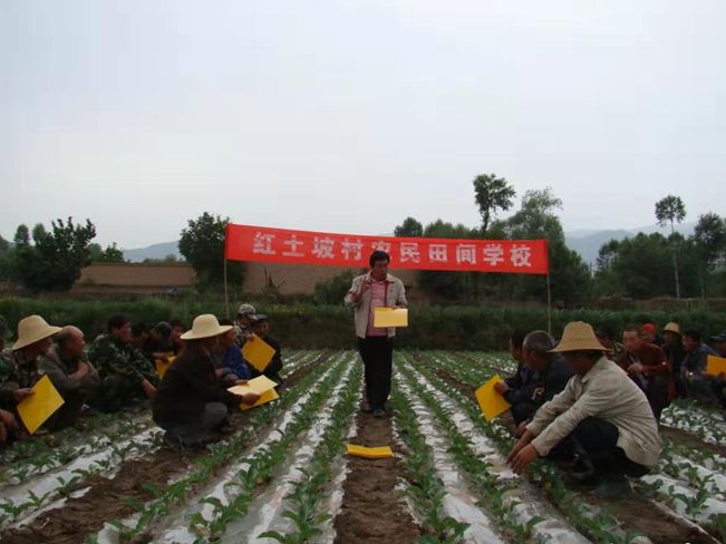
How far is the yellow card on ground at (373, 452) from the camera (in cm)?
476.6
